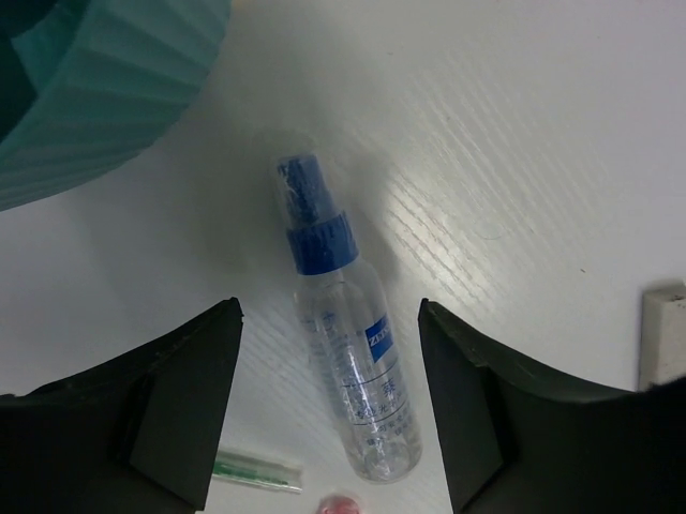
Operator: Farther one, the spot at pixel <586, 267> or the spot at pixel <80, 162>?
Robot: the spot at pixel <586, 267>
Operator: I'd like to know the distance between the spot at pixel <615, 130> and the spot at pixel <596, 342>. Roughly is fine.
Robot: 94 mm
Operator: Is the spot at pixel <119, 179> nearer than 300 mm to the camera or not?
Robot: yes
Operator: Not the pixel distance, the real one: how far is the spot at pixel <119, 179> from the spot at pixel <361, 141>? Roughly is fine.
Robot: 90 mm
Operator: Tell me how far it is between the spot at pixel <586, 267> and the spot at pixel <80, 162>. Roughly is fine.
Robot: 187 mm
